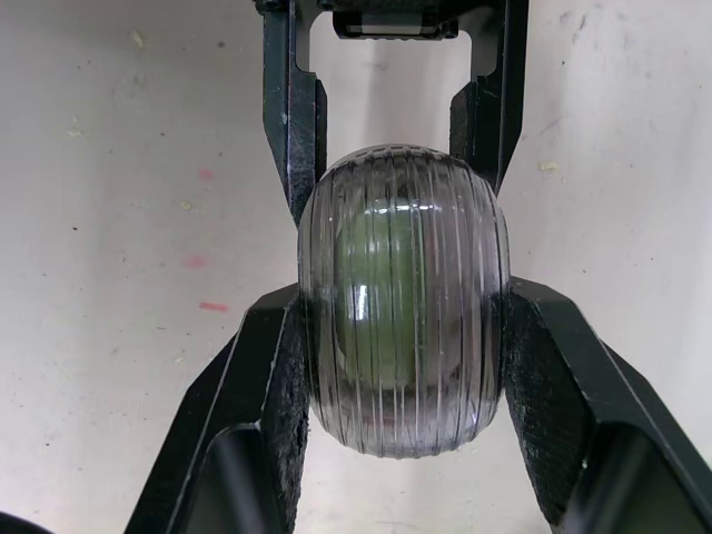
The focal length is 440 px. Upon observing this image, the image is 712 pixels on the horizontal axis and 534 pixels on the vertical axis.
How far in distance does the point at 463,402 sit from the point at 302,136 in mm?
71

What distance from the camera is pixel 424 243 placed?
0.264 ft

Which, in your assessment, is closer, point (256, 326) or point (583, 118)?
point (256, 326)

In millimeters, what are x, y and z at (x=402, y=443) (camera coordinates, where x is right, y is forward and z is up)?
(9, 87, -36)

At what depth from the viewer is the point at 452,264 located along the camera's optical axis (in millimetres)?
81

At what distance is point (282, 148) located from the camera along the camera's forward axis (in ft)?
0.353

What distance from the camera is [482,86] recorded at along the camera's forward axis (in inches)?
4.25

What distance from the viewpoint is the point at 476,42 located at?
117 millimetres

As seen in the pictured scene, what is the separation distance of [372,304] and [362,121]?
0.394ft

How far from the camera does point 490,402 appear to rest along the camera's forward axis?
8.9cm

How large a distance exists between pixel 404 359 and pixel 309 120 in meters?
0.062

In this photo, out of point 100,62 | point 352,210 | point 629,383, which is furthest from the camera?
point 100,62

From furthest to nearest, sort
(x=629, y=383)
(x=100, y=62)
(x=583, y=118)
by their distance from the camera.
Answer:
1. (x=583, y=118)
2. (x=100, y=62)
3. (x=629, y=383)

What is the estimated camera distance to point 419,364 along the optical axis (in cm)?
8.1

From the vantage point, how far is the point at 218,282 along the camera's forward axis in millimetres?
179

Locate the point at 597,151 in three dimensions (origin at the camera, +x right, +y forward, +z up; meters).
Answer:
(0.114, 0.203, 0.054)

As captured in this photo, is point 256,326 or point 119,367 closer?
point 256,326

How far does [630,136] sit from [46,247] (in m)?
0.260

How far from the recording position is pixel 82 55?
0.525 ft

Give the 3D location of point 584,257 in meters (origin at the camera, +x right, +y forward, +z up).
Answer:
(0.110, 0.208, 0.004)

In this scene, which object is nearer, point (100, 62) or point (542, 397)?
point (542, 397)

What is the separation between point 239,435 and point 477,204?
60mm

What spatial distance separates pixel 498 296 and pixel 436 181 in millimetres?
26
